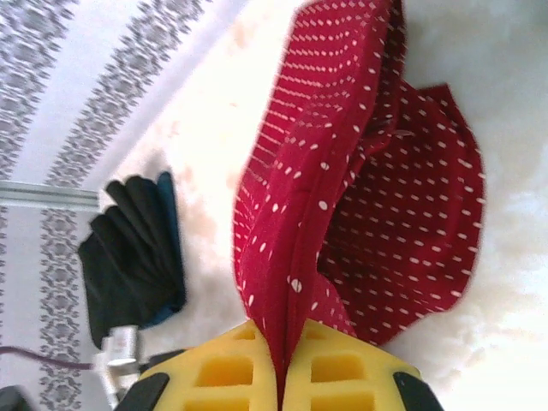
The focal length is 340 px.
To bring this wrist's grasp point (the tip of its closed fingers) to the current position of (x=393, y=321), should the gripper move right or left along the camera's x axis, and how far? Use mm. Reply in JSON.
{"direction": "right", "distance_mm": 90}

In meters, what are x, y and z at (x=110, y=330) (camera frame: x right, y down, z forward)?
(-0.256, 0.190, 0.524)

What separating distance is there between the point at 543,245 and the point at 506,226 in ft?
0.073

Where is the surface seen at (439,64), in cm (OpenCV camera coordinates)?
(12.9, -11.2, 25.9)

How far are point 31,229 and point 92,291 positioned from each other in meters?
0.309

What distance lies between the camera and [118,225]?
52.7 centimetres

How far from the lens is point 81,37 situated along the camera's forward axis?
1.476ft

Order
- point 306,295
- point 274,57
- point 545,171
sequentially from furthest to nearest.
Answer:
point 274,57, point 545,171, point 306,295

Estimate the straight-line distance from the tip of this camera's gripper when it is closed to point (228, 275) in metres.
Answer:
0.340

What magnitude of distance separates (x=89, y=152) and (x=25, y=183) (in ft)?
0.608

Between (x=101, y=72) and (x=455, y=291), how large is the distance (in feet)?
1.796

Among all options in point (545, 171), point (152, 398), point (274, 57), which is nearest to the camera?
point (152, 398)

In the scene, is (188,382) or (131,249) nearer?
(188,382)

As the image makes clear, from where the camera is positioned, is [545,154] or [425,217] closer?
[545,154]

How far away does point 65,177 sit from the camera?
0.747 metres

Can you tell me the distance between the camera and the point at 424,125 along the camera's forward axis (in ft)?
0.832

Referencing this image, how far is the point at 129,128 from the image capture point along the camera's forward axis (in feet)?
2.103

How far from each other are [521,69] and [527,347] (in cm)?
17.9

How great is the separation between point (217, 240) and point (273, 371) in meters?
0.388

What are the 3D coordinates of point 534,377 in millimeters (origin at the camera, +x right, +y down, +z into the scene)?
(159, 103, 204)

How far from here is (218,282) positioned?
438 mm

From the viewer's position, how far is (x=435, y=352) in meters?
0.245

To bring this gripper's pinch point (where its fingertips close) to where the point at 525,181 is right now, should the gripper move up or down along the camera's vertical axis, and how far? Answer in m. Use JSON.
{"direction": "up", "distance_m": 0.053}

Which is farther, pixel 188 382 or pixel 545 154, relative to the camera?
pixel 545 154

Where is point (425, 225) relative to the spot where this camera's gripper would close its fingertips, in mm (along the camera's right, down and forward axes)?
(111, -23, 153)

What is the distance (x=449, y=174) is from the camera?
0.240 meters

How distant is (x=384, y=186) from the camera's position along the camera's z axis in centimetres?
26.8
